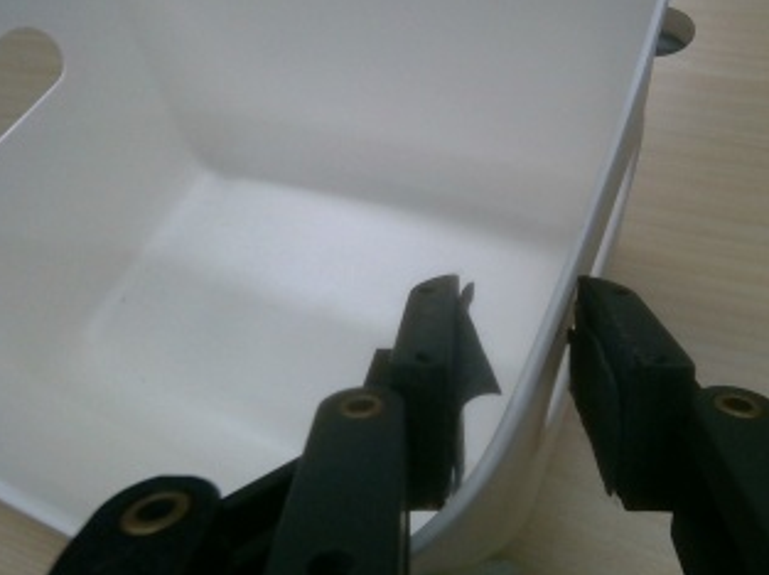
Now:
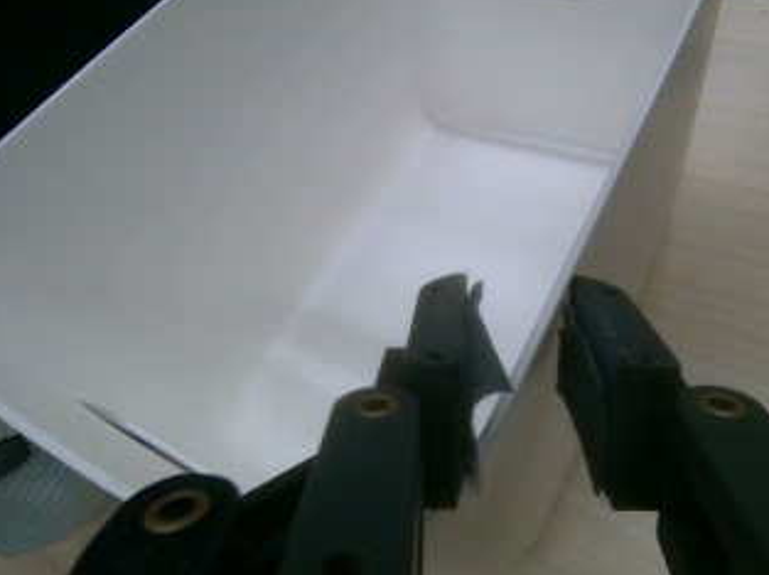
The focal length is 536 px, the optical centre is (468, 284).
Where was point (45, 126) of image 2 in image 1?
out of view
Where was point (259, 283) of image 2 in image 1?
[77, 275]
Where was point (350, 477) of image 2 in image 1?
on the gripper
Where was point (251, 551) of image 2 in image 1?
on the gripper
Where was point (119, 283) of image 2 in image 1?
out of view
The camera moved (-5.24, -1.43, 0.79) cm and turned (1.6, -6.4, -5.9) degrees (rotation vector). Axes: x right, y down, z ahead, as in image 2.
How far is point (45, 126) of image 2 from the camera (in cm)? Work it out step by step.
Match in image 1: out of view, so can't triangulate
Depth by eye ≈ 17.8 cm
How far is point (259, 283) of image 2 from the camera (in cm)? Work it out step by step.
Match in image 1: (77, 275)
Lens distortion: small
Without the rotation = (77, 275) rotated by (-1.6, 6.4, 5.9) degrees = (164, 256)
Shift in x = 164 - 259 = -95 px
Pixels from centre = 164 - 468 = -304 px
Depth = (focal length × move right - pixels from centre × move ahead) / shift = (536 × (-5.24) - (-304) × 0.79) / (-95) = (-2808.64 - (-240.16)) / (-95) = -2568.48 / (-95) = 27.0 cm
